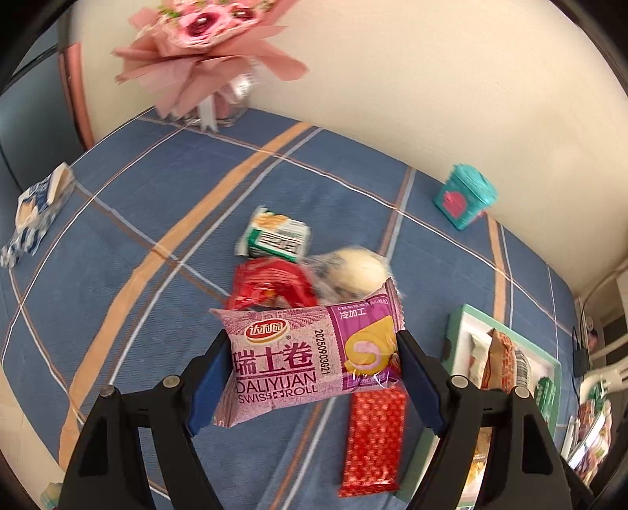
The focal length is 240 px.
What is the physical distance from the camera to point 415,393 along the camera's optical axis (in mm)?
80

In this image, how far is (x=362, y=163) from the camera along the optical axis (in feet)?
1.24

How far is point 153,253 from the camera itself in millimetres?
229

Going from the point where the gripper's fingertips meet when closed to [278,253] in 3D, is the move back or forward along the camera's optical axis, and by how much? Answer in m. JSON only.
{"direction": "forward", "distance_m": 0.101}

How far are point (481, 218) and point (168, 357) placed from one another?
1.786ft

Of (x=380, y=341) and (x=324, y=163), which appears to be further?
(x=324, y=163)

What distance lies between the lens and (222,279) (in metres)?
0.23

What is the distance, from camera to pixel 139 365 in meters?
0.17

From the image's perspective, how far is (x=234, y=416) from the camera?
85 millimetres

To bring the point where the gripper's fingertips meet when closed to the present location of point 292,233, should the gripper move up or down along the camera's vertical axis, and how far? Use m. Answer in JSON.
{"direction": "up", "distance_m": 0.073}

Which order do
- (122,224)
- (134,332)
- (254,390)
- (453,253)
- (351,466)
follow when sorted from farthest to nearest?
(453,253) → (122,224) → (134,332) → (351,466) → (254,390)

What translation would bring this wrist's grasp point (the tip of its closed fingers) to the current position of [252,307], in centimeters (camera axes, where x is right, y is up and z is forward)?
(-5.4, 0.0, 8.3)

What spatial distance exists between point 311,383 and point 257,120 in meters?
0.48

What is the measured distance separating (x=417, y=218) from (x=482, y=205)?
4.43 inches

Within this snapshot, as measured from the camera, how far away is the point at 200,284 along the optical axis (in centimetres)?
22.5

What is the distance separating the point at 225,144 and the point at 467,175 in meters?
0.39

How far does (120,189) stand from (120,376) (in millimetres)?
271

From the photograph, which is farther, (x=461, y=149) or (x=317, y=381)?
(x=461, y=149)

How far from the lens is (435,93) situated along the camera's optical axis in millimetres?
309

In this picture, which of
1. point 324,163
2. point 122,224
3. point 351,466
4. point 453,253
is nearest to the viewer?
point 351,466

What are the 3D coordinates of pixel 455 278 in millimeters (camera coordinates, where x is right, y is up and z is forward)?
(196, -12, 290)

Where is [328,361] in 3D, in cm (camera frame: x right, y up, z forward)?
(0.6, -3.7, 9.2)

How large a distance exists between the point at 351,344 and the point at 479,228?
41.4cm

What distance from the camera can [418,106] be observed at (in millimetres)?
346

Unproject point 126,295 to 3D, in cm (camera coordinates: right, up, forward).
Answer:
(-19.8, -2.7, 19.9)

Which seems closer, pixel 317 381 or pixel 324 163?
pixel 317 381

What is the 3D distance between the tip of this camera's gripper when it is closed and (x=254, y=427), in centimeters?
12.0
